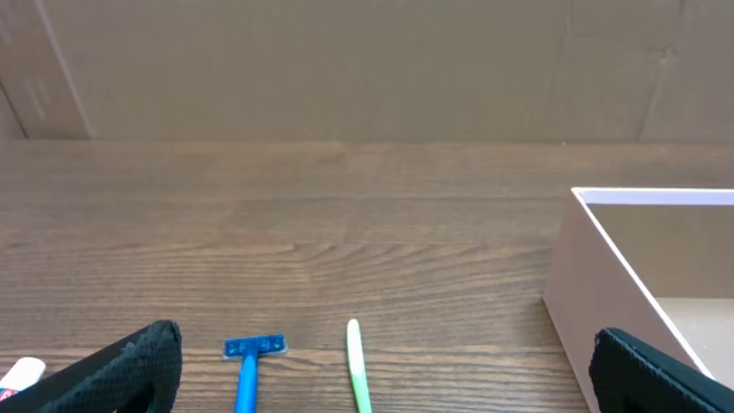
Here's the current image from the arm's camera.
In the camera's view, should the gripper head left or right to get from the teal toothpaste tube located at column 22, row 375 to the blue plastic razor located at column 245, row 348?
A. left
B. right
B. right
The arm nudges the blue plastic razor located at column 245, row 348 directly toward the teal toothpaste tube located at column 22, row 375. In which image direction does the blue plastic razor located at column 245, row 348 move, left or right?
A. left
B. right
A. left
